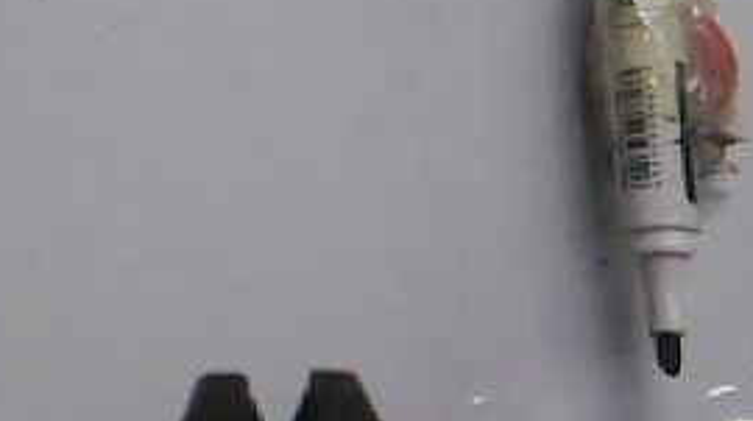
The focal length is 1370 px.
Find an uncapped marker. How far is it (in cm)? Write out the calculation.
Position in the image: (653, 43)
Endpoints: (594, 44), (688, 34)
Apparent size = √((688 − 594)² + (44 − 34)²) = 95 px
True size ≈ 1.8 cm
Depth = focal length × true size ÷ apparent size = 1370 × 1.8 ÷ 95 = 26.0 cm
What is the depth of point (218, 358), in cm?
27.4
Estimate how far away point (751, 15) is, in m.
0.290
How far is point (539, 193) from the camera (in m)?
0.281
